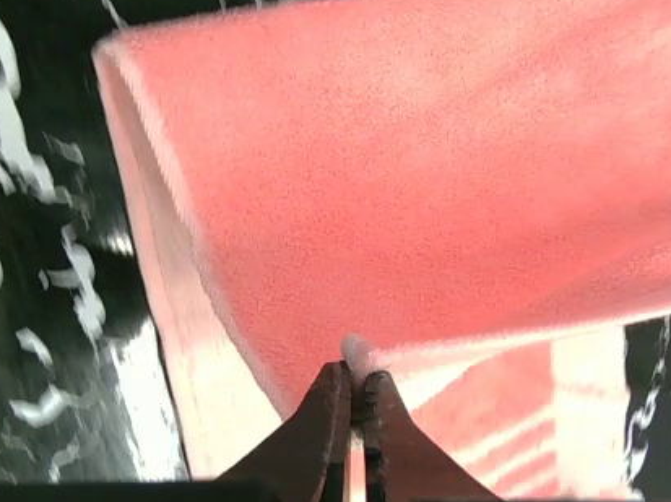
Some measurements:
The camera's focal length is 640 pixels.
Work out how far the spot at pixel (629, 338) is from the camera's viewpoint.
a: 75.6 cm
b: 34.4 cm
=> b
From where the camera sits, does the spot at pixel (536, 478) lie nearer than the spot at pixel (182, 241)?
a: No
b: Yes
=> a
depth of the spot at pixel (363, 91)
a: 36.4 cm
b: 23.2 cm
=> b
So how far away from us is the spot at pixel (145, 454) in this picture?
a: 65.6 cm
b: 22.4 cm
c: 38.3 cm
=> b
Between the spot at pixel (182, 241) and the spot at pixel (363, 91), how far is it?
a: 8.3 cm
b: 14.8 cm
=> a
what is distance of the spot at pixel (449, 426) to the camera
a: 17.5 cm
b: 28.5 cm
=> b
